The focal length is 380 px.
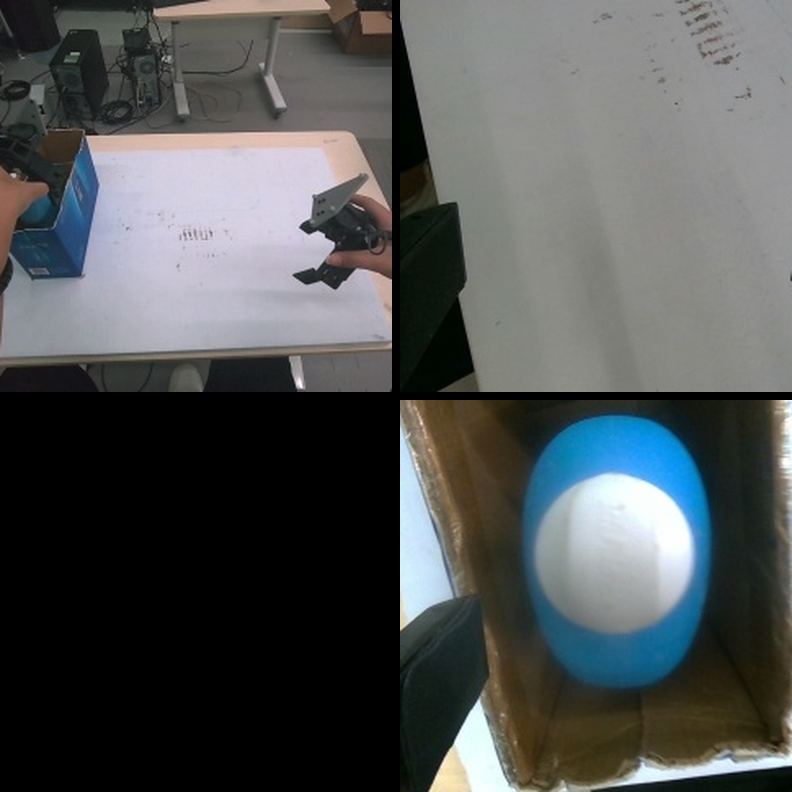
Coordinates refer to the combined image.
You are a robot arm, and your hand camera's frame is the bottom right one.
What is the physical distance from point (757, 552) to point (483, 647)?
85 mm

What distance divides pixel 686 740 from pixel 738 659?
0.131ft

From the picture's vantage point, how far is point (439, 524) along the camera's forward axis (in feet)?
0.362

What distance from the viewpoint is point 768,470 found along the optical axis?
0.337 feet

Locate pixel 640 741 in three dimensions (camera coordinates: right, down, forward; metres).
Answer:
(0.016, 0.052, 0.135)

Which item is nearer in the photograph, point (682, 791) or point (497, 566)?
point (497, 566)

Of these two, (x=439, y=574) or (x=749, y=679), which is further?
(x=439, y=574)

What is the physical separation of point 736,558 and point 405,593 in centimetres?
25.7

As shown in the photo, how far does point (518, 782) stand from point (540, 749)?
19mm

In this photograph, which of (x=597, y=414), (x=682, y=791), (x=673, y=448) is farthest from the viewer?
(x=682, y=791)

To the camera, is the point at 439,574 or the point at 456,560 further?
the point at 439,574

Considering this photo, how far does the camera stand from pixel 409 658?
70 millimetres

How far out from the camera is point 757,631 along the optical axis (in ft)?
0.409

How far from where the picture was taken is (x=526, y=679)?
150 millimetres

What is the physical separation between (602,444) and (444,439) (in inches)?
2.09

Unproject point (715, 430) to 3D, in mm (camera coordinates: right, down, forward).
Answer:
(45, -63, 143)

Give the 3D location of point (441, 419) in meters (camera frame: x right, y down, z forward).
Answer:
(-0.046, -0.053, 0.115)

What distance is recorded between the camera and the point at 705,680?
0.503 ft

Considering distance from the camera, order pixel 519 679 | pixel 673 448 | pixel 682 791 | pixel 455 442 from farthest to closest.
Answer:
pixel 682 791
pixel 519 679
pixel 455 442
pixel 673 448

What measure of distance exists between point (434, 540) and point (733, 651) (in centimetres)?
22.9

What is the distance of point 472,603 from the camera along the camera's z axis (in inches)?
3.63

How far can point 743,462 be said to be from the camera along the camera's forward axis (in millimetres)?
119

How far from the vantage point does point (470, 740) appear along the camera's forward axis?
31.7 cm
